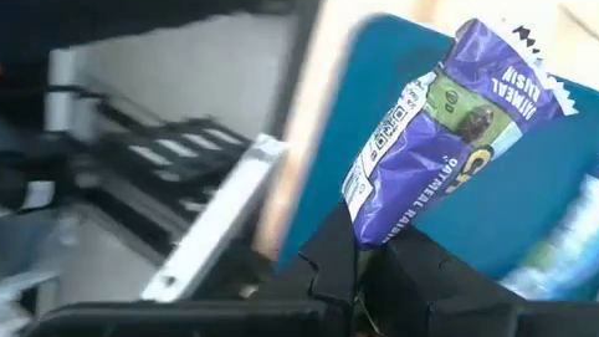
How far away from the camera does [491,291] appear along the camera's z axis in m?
0.061

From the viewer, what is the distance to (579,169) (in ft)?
0.736

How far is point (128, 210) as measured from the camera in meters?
0.407

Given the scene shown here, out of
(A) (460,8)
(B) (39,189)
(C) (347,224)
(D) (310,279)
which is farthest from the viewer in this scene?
(B) (39,189)

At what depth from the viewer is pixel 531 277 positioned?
0.822 ft

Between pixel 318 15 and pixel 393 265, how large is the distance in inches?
9.42

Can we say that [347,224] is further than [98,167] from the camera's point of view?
No

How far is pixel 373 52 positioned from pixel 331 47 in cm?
3.2

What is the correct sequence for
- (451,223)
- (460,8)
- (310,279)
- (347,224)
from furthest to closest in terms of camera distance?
1. (451,223)
2. (460,8)
3. (347,224)
4. (310,279)

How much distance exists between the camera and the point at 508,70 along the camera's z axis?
6.4 centimetres

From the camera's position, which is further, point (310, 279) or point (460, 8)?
point (460, 8)

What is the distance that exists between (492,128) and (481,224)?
0.217 meters

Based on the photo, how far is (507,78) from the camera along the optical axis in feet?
0.212

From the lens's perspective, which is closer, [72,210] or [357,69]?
[357,69]

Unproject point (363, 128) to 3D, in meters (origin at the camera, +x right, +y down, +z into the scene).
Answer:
(0.046, -0.028, 0.286)

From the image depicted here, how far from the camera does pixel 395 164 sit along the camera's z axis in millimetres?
76

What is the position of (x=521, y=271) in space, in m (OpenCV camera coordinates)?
(0.143, 0.066, 0.255)

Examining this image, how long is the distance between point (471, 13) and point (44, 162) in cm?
41.1

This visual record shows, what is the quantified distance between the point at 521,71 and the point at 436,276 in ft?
0.120

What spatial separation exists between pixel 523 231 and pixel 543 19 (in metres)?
0.128

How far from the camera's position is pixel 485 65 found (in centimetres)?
6.5

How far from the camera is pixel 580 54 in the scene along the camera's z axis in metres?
0.210

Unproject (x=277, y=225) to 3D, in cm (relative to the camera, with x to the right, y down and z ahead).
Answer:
(-1.7, 4.5, 32.6)
